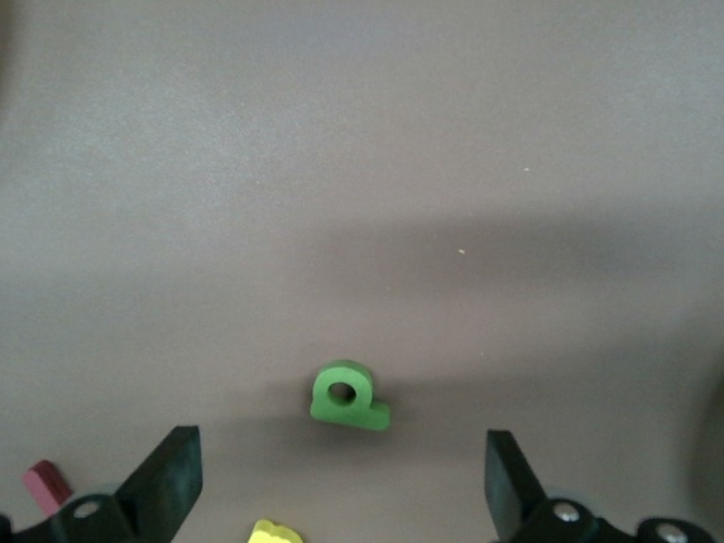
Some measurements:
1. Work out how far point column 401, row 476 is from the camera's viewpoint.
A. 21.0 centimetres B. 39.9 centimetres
A
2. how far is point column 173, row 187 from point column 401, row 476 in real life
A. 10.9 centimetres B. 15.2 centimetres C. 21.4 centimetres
B
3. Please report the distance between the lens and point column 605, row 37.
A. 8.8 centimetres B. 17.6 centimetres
B
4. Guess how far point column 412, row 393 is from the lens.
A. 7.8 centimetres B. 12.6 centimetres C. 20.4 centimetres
C
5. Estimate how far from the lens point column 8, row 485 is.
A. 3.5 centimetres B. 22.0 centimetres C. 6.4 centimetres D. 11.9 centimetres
B
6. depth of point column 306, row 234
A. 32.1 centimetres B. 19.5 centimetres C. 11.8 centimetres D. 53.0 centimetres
B
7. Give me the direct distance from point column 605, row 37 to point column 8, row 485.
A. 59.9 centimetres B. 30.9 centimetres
B
